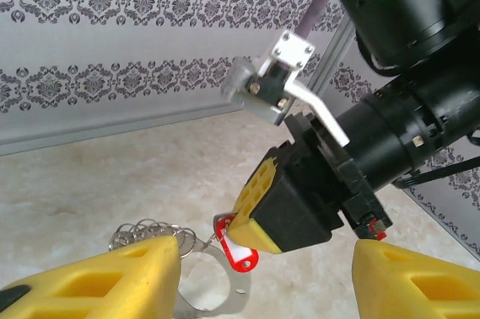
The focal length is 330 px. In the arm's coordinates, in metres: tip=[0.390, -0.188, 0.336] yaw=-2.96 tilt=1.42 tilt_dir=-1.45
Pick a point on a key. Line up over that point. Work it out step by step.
Key: pixel (238, 247)
Where the gripper would land: below the picture
Offset right in the picture ≈ 0.026 m
Offset up in the picture ≈ 0.091 m
Picture right, in the arm's axes = (cos(yaw), sin(yaw)) = (cos(-2.96), sin(-2.96)) = (-0.984, -0.181)
Picture up, in the arm's axes = (-sin(yaw), cos(yaw)) = (0.181, -0.984)
Move = offset right · picture right + offset up · picture up = 0.026 · (-0.984, -0.181) + 0.091 · (0.181, -0.984) = (-0.009, -0.094) m
New position = tip + move = (0.390, -0.188) + (-0.009, -0.094) = (0.381, -0.282) m
Distance to move = √((-0.009)² + (-0.094)²) = 0.094 m
Lined up before moving (within 0.02 m)? 0.094 ≥ 0.02, so no
